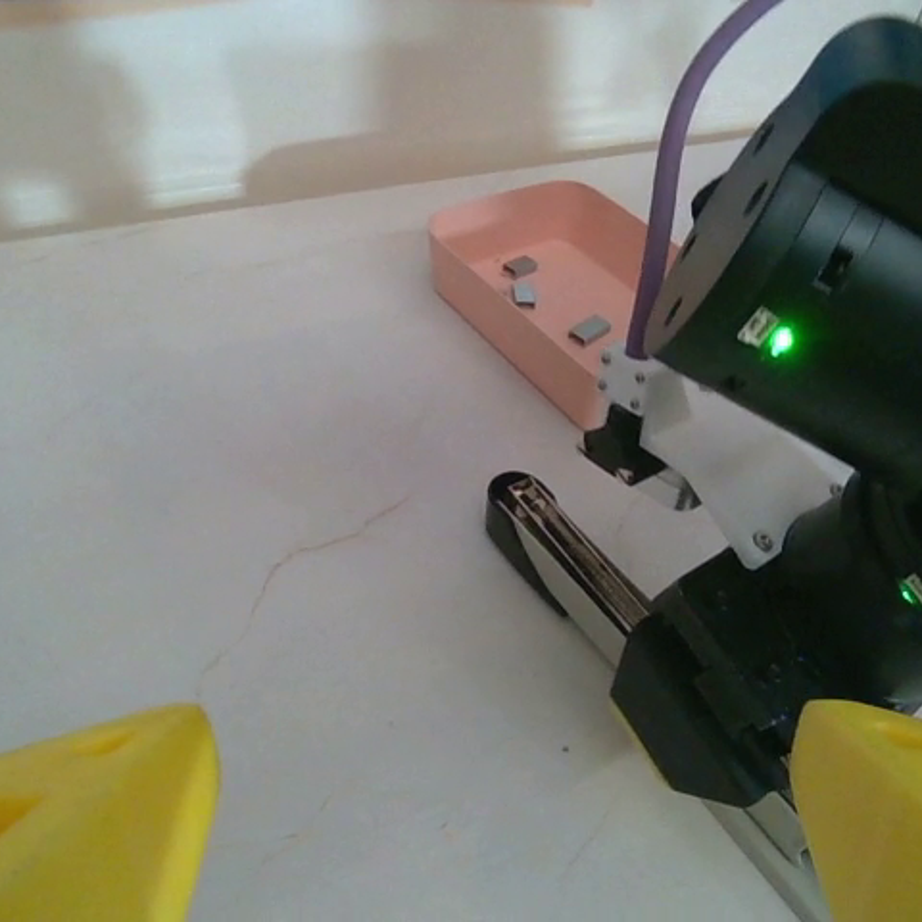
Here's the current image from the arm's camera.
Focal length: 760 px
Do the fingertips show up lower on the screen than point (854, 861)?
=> No.
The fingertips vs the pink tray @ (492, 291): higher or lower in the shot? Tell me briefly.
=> In the shot, the fingertips appear lower than the pink tray @ (492, 291).
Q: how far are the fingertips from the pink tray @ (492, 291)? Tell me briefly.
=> Measured at the fingertips, my distance to the pink tray @ (492, 291) is 0.345 m.
